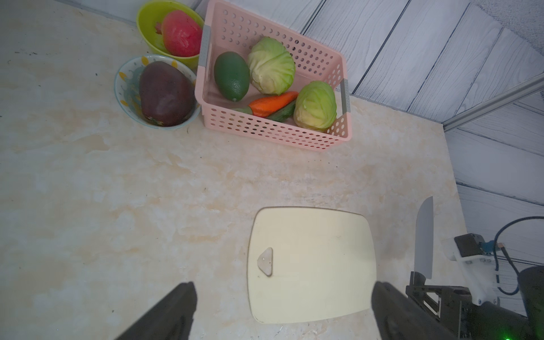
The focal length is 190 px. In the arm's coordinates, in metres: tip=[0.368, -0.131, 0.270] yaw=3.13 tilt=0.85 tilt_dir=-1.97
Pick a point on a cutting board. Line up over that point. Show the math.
Cutting board: pixel (322, 261)
Spot straight below the gripper: (216, 250)
Gap right in the image ≈ 0.206 m
Gap up in the image ≈ -0.024 m
Image right, in the arm's axes = (cos(yaw), sin(yaw)) = (cos(3.13), sin(3.13)) = (-1.000, 0.012)
Image up, in the arm's axes = (-sin(yaw), cos(yaw)) = (-0.012, -1.000)
Move = gap right × image right + gap up × image up = 0.206 × (-1.000, 0.012) + (-0.024) × (-0.012, -1.000) = (-0.206, 0.026) m
New position = tip + move = (0.368, -0.131) + (-0.206, 0.026) = (0.162, -0.105) m
Distance to move = √((-0.206)² + 0.026²) = 0.208 m
Already lined up (within 0.02 m)? 0.208 ≥ 0.02, so no
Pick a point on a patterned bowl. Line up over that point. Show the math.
Patterned bowl: pixel (127, 77)
Spot straight below the gripper: (216, 250)
Gap right in the image ≈ -0.156 m
Gap up in the image ≈ 0.240 m
Image right, in the arm's axes = (cos(yaw), sin(yaw)) = (cos(3.13), sin(3.13)) = (-1.000, 0.012)
Image up, in the arm's axes = (-sin(yaw), cos(yaw)) = (-0.012, -1.000)
Move = gap right × image right + gap up × image up = -0.156 × (-1.000, 0.012) + 0.240 × (-0.012, -1.000) = (0.153, -0.242) m
New position = tip + move = (0.368, -0.131) + (0.153, -0.242) = (0.521, -0.373) m
Distance to move = √(0.153² + (-0.242)²) = 0.286 m
Already lined up (within 0.02 m)? 0.286 ≥ 0.02, so no
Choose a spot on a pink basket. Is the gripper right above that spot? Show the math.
Pink basket: pixel (235, 29)
Spot straight below the gripper: (216, 250)
Gap right in the image ≈ -0.003 m
Gap up in the image ≈ 0.395 m
Image right, in the arm's axes = (cos(yaw), sin(yaw)) = (cos(3.13), sin(3.13)) = (-1.000, 0.012)
Image up, in the arm's axes = (-sin(yaw), cos(yaw)) = (-0.012, -1.000)
Move = gap right × image right + gap up × image up = -0.003 × (-1.000, 0.012) + 0.395 × (-0.012, -1.000) = (-0.002, -0.395) m
New position = tip + move = (0.368, -0.131) + (-0.002, -0.395) = (0.366, -0.526) m
Distance to move = √((-0.002)² + (-0.395)²) = 0.395 m
Lined up (within 0.02 m)? 0.395 ≥ 0.02, so no
